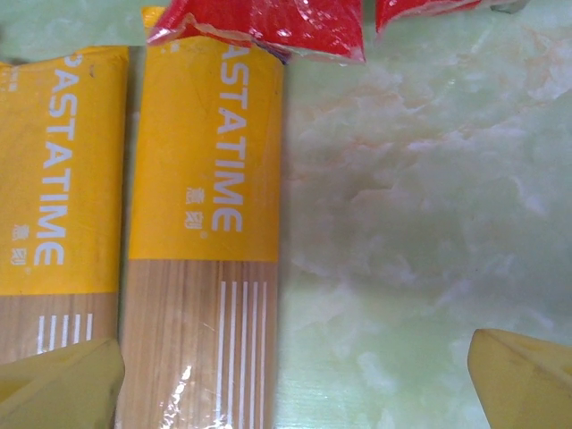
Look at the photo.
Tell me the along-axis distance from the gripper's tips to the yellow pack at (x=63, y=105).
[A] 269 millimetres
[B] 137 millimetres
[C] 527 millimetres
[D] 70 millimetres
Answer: B
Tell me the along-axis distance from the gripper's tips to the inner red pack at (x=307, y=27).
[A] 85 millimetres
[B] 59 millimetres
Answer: A
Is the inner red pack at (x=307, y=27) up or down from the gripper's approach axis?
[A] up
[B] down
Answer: A
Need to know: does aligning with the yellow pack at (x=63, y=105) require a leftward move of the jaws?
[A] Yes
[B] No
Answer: A
